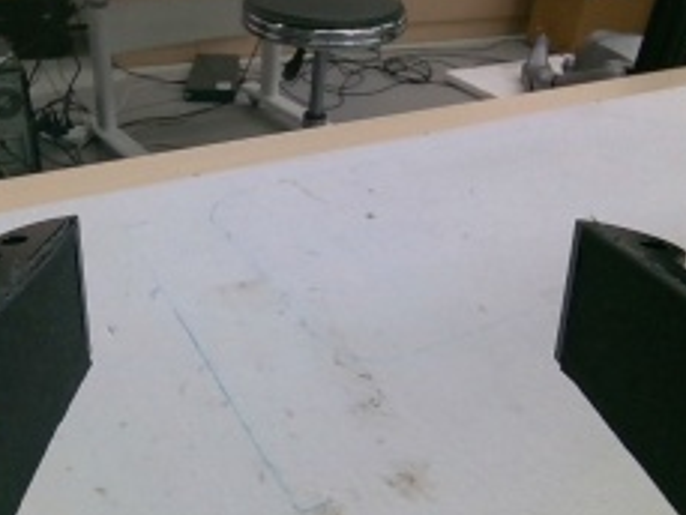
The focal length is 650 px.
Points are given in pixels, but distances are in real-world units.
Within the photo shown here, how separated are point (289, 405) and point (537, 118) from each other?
404 millimetres

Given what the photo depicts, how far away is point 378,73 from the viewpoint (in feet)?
8.73

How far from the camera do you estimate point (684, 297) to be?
3.20 inches

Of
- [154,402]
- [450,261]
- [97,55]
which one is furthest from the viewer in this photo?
[97,55]

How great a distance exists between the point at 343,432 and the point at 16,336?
0.21 meters

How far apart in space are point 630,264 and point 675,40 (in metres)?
1.60

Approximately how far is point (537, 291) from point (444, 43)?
2924 mm

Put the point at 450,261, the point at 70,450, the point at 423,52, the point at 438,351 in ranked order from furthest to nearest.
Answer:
the point at 423,52 > the point at 450,261 > the point at 438,351 > the point at 70,450

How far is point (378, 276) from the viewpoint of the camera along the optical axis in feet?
1.20

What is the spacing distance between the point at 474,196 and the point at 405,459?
23.4 centimetres

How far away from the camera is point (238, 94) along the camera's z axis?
91.20 inches

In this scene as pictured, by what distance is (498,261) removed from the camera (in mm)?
388

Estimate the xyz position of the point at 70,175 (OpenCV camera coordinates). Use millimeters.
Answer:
(-199, -60, 452)

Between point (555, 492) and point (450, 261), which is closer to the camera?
point (555, 492)

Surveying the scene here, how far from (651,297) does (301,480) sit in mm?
189

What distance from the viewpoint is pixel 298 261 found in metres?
0.37

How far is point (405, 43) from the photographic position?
9.832 ft

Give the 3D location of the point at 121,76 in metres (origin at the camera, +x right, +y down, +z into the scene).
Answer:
(-0.874, -0.715, 2.450)

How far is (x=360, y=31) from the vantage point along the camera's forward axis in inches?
45.47

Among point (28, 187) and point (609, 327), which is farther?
point (28, 187)

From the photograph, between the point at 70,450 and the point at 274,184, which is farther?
the point at 274,184

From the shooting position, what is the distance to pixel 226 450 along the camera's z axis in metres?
0.26

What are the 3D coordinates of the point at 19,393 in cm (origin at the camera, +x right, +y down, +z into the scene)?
(-3.8, 1.6, 7.4)
